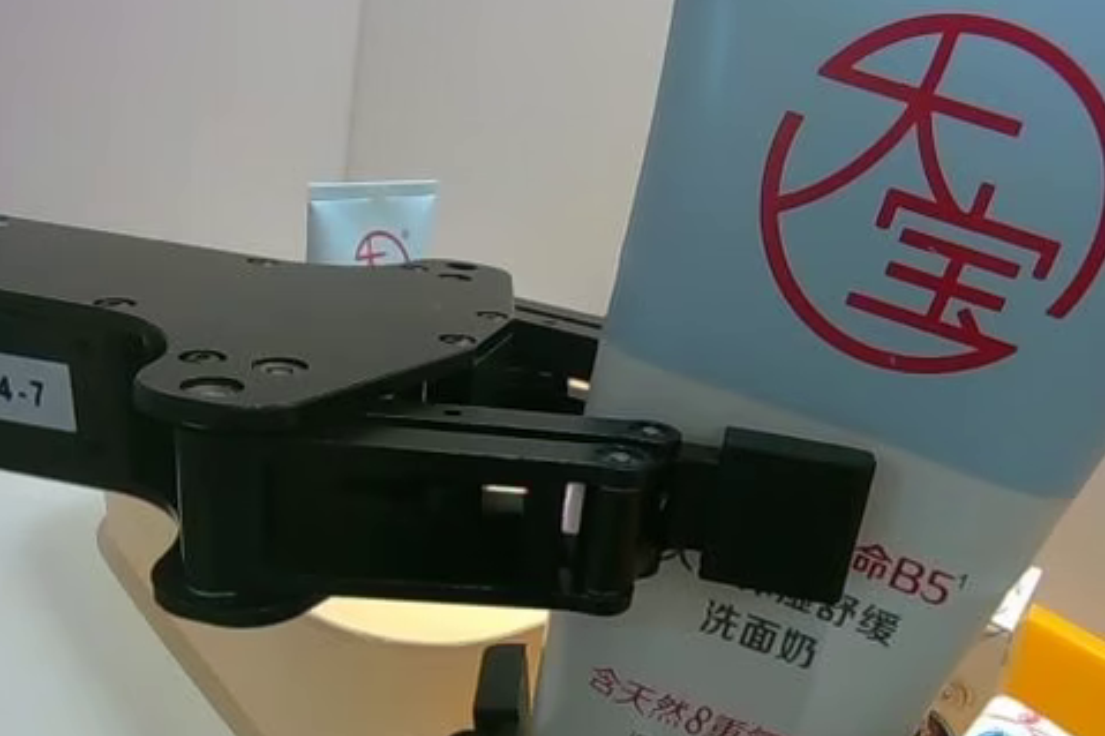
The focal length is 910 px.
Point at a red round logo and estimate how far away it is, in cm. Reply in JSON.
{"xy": [926, 314], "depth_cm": 8.7}
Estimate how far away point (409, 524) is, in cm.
9.1
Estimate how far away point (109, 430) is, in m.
0.114
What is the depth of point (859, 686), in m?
0.112
